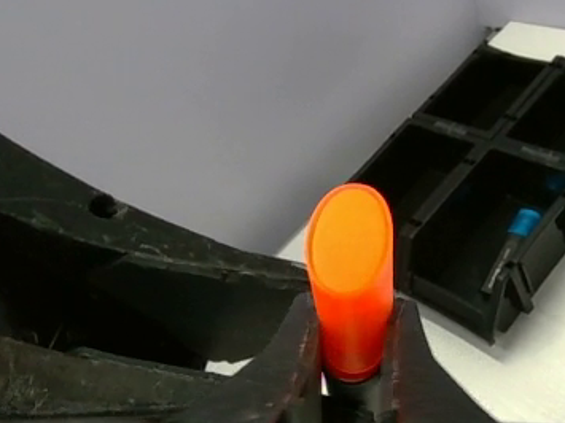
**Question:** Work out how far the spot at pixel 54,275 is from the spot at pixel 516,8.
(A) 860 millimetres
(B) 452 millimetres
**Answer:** (A) 860 millimetres

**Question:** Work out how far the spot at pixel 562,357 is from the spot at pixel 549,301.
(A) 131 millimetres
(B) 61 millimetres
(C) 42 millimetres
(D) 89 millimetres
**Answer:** (B) 61 millimetres

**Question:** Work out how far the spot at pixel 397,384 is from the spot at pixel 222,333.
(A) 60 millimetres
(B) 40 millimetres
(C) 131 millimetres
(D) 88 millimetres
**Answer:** (D) 88 millimetres

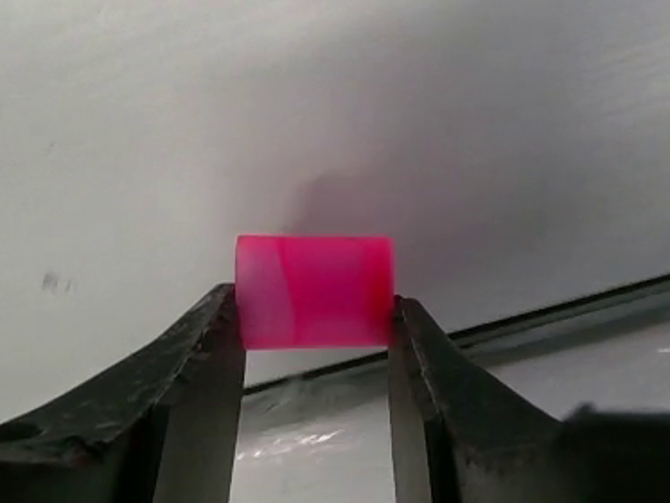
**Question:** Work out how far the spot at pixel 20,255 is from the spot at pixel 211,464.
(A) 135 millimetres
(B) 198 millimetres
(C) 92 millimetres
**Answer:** (C) 92 millimetres

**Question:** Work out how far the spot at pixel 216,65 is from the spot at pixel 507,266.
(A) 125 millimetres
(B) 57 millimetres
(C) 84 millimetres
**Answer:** (C) 84 millimetres

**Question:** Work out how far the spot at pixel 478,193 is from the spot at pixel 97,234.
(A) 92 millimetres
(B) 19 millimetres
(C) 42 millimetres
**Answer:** (A) 92 millimetres

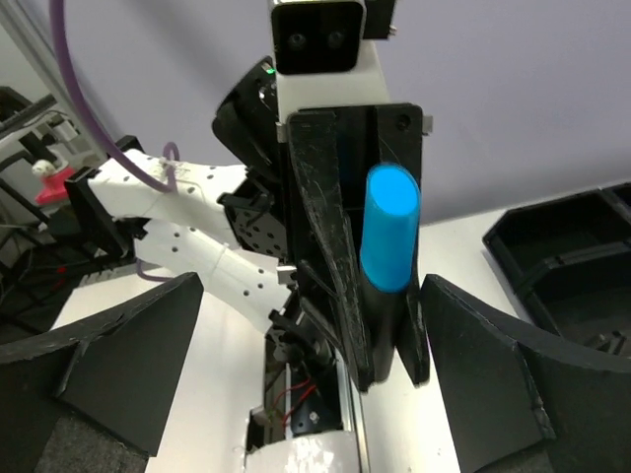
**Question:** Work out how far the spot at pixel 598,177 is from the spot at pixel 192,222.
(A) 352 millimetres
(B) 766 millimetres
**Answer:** (B) 766 millimetres

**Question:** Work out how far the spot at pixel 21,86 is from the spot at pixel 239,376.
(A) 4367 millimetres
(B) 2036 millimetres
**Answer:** (B) 2036 millimetres

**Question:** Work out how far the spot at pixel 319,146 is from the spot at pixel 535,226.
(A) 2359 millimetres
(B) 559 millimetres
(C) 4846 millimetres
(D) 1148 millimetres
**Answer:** (B) 559 millimetres

